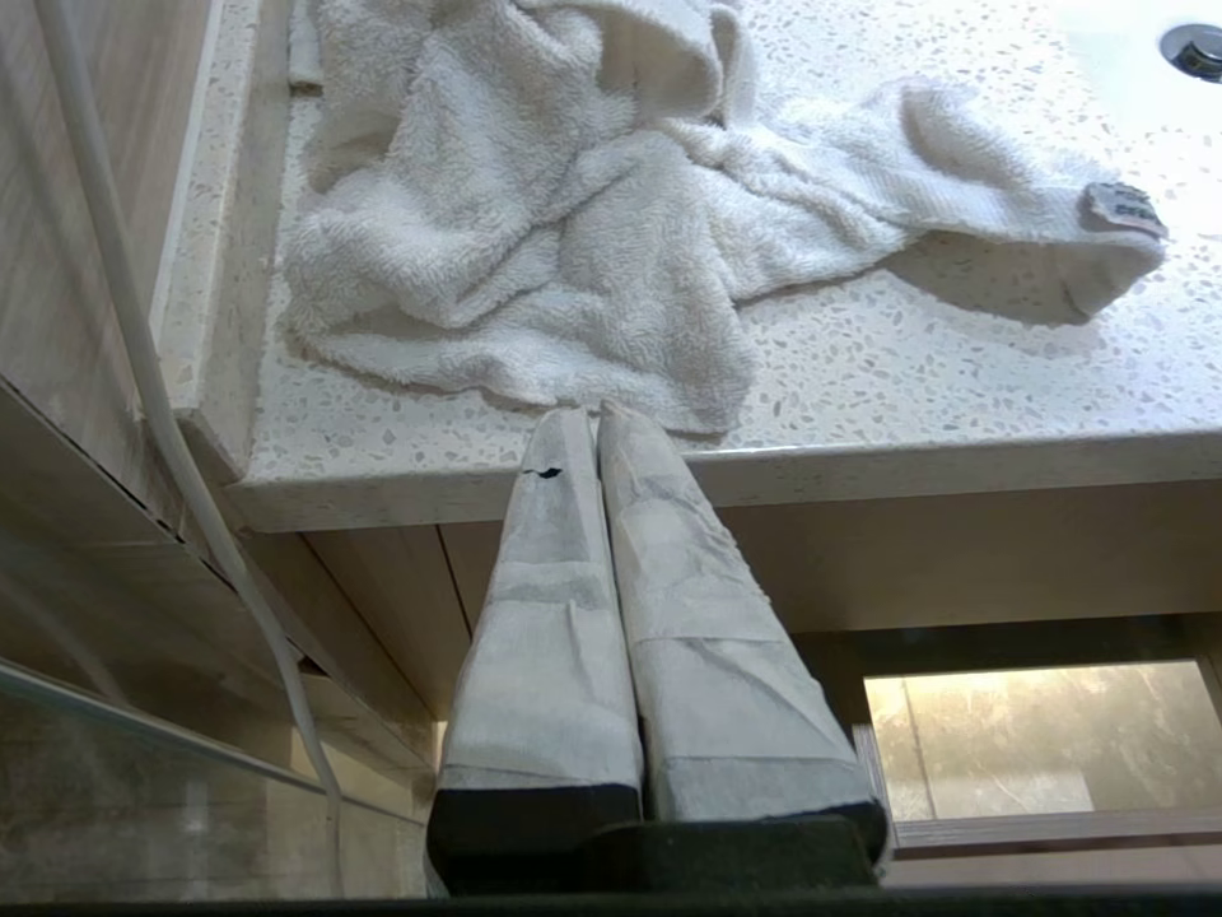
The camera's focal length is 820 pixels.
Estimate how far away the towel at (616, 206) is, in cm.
25.9
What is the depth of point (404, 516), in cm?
27.2
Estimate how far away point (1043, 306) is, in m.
0.277
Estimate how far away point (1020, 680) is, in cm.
78.9
